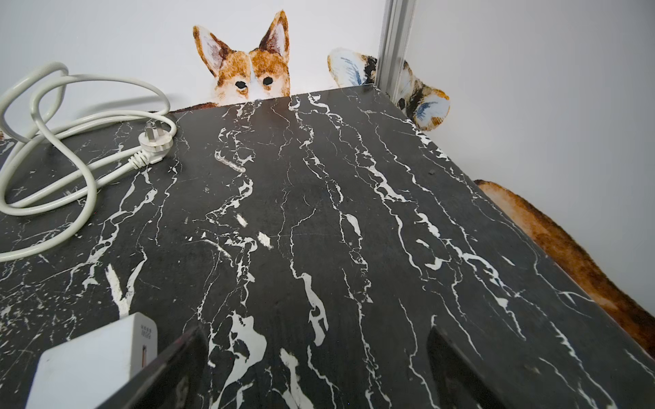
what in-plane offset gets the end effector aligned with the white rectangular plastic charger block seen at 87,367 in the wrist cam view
0.133 m to the left and 0.048 m down
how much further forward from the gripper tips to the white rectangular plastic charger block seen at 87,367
about 0.015 m
